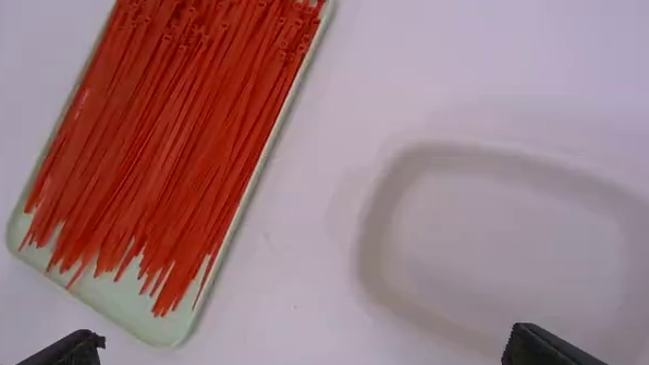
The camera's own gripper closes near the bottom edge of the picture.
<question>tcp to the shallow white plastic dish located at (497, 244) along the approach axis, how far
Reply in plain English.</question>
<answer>193 mm or so.</answer>
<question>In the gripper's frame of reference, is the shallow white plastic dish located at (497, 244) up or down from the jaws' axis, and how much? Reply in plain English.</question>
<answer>Move 95 mm down.</answer>
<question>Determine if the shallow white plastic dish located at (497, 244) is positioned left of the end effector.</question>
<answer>no</answer>
